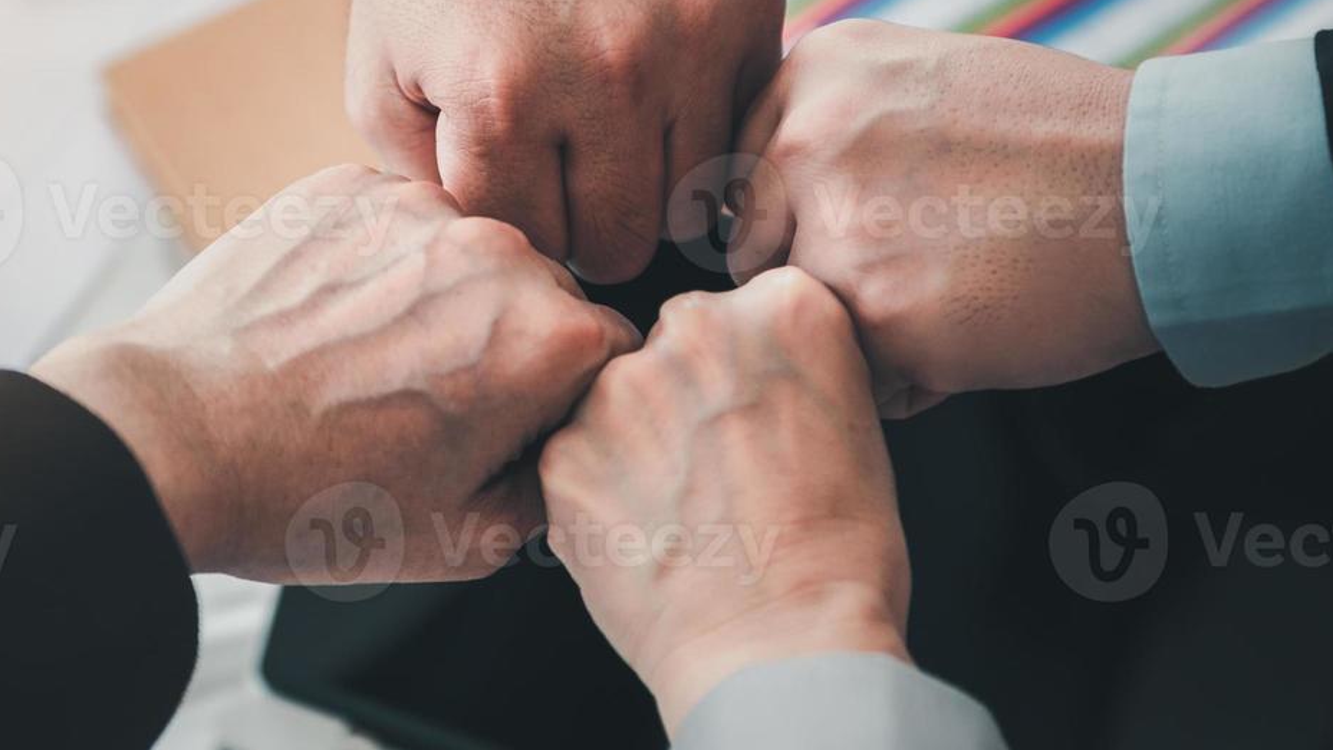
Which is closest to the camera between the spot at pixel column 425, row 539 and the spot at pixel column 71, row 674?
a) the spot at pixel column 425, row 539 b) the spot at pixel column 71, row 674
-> b
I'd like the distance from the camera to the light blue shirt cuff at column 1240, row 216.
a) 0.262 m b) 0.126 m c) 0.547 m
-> c
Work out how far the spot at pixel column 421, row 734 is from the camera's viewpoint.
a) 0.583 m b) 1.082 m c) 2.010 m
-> a
